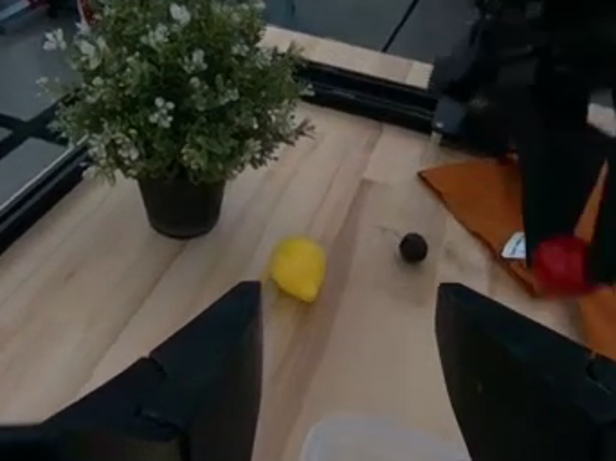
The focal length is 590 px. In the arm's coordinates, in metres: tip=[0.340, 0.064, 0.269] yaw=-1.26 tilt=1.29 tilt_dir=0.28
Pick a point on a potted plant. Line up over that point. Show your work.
Potted plant: pixel (177, 98)
Where the gripper would land: below the picture
Error right in the picture ~ -0.083 m
Error up in the picture ~ 0.289 m
Picture right, in the arm's axes = (cos(yaw), sin(yaw)) = (cos(-1.26), sin(-1.26)) = (0.306, -0.952)
Picture up, in the arm's axes = (-sin(yaw), cos(yaw)) = (0.952, 0.306)
Move = error right * picture right + error up * picture up = -0.083 * (0.306, -0.952) + 0.289 * (0.952, 0.306) = (0.250, 0.167) m
Target = tip + move = (0.340, 0.064) + (0.250, 0.167) = (0.590, 0.231) m
Length of the move = sqrt(0.250**2 + 0.167**2) = 0.301 m
Lined up before the move (within 0.02 m)? 0.301 >= 0.02, so no
